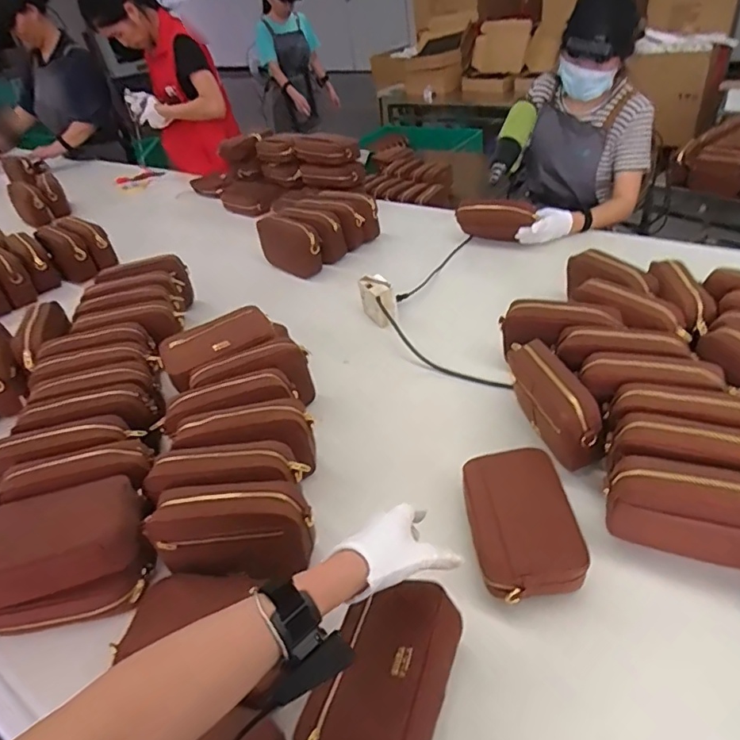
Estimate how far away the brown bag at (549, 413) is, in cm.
78.6
